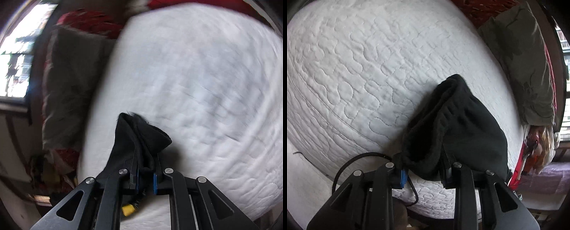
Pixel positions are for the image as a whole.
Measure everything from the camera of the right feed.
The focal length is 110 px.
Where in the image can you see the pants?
(455, 124)

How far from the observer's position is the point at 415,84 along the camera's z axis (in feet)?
0.415

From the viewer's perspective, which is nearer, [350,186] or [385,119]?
[350,186]

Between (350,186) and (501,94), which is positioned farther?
(501,94)

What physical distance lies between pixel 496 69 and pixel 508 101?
0.395ft

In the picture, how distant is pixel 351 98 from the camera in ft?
0.300

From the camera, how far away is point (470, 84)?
0.181 meters

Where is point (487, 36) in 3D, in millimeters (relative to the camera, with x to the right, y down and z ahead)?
(239, -300, 281)

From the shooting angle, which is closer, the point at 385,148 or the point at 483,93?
the point at 385,148

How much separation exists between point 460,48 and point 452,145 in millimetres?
181

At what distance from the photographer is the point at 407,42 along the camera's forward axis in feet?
0.403

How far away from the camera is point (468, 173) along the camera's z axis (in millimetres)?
66

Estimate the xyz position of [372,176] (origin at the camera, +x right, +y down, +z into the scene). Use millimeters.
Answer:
(-38, 45, 65)

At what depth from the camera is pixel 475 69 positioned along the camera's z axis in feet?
0.644

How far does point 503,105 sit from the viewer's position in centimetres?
26.7

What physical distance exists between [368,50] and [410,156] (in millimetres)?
124

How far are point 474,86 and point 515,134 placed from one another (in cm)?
36.4

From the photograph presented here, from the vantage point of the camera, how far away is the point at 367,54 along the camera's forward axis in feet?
0.321
